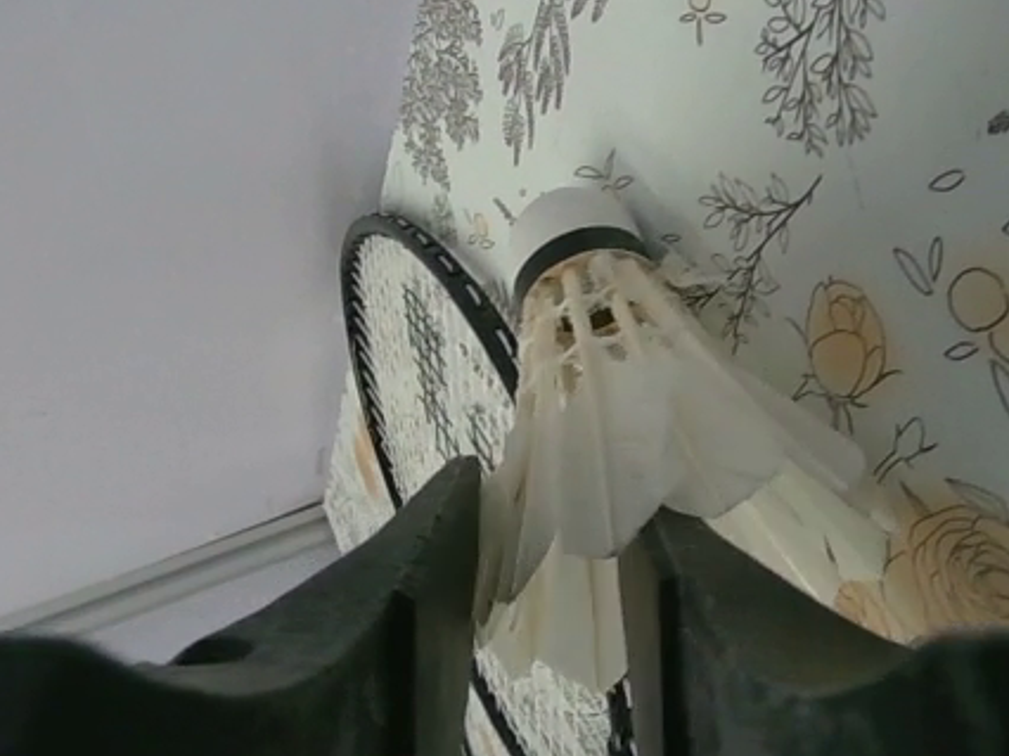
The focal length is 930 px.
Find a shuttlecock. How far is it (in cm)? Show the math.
Pixel: (635, 420)
Endpoints: (511, 429), (862, 467)
Size in the image = √((862 - 511)² + (467 - 429)²) = 353 px
Actual size ≈ 5.3 cm
Distance = focal length × actual size / size in the image = 930 × 5.3 / 353 = 14.0 cm
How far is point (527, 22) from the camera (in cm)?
19.7
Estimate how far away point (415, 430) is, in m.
0.381
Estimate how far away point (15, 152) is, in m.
0.259
